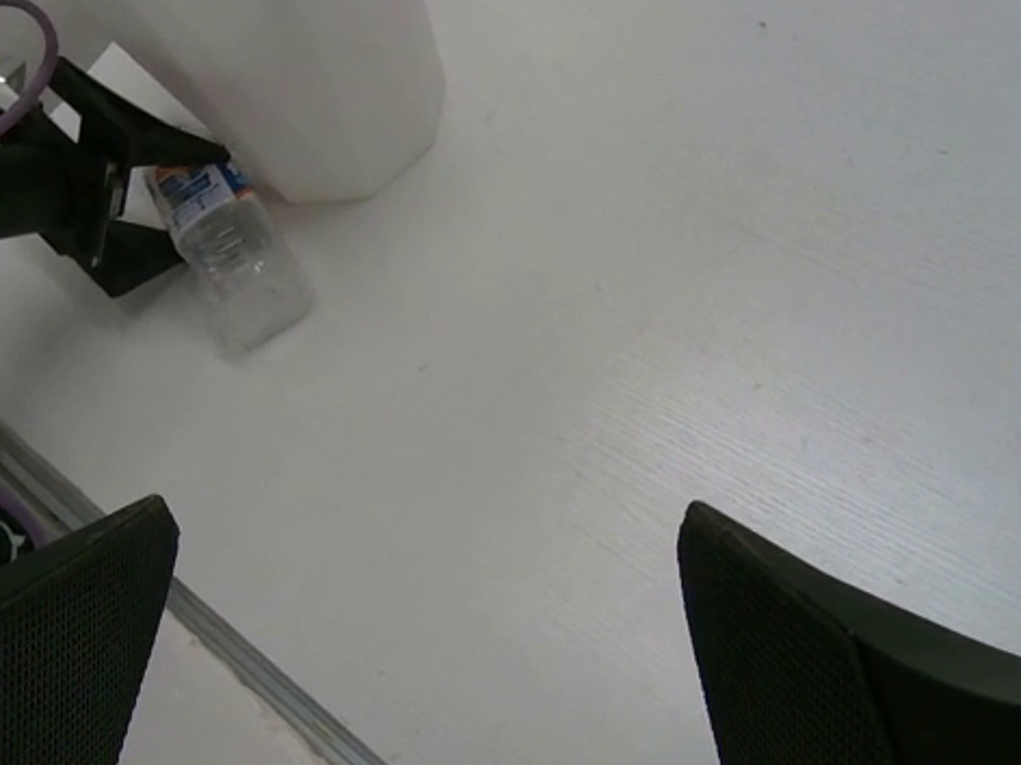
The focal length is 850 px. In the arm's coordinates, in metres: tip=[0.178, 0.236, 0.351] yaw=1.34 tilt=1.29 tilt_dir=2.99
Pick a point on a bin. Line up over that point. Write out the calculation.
Bin: at (264, 22)
Where the gripper would land: (622, 686)
Gap right in the picture ≈ -0.145 m
Gap up in the picture ≈ 0.320 m
Picture right, in the arm's axes = (cos(yaw), sin(yaw)) = (cos(1.34), sin(1.34)) = (0.229, 0.973)
Picture up, in the arm's axes = (-sin(yaw), cos(yaw)) = (-0.973, 0.229)
Move = gap right × picture right + gap up × picture up = -0.145 × (0.229, 0.973) + 0.320 × (-0.973, 0.229) = (-0.345, -0.068) m
Goal = tip + move = (0.178, 0.236) + (-0.345, -0.068) = (-0.167, 0.168) m
Distance to move = √((-0.345)² + (-0.068)²) = 0.352 m
Already lined up (within 0.02 m)? 0.352 ≥ 0.02, so no
